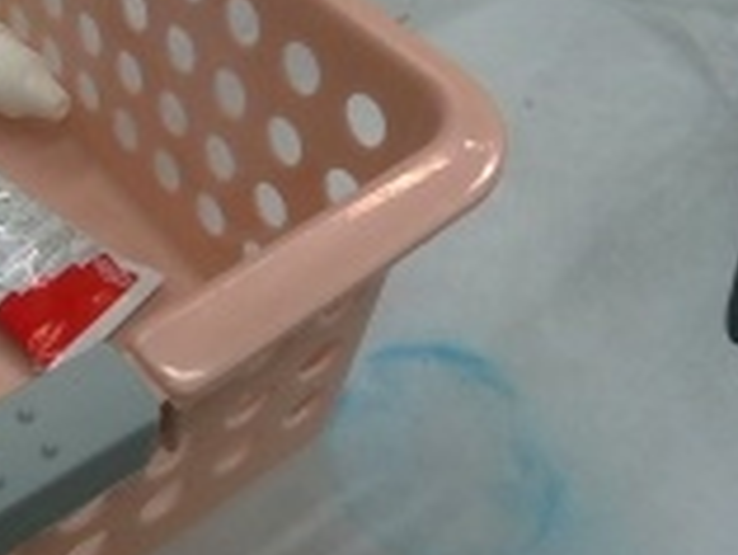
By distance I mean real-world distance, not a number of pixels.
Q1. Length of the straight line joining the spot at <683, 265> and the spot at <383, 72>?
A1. about 12.2 cm

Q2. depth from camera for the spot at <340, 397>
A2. about 21.0 cm

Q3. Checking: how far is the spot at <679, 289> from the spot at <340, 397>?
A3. about 8.5 cm

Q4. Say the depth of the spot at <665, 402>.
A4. about 22.5 cm

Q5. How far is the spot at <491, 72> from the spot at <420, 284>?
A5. about 8.0 cm

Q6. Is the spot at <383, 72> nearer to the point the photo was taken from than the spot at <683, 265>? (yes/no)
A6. yes

